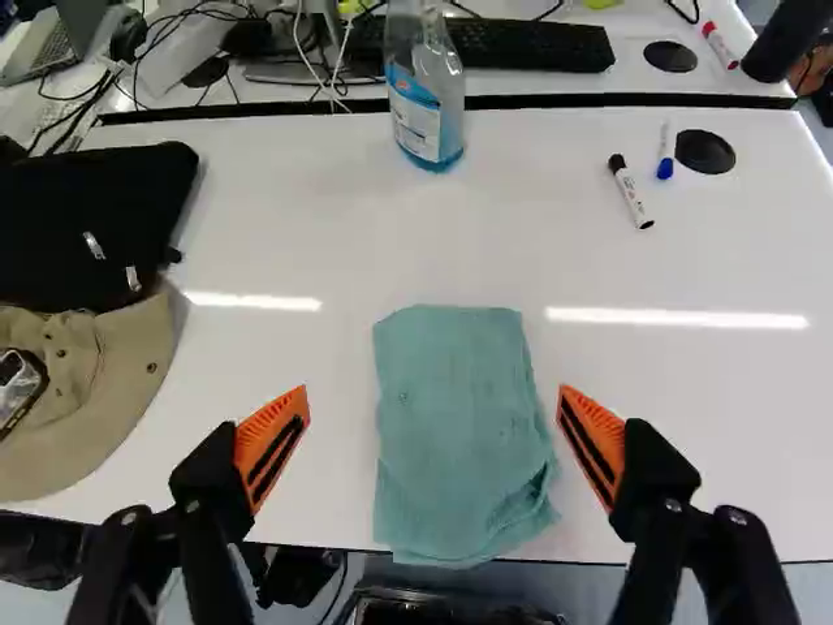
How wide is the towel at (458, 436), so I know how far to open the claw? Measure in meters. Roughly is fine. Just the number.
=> 0.17
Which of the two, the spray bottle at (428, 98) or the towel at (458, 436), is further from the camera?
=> spray bottle
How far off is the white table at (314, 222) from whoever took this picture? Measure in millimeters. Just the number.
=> 426
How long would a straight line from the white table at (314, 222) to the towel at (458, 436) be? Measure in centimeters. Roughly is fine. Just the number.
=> 34
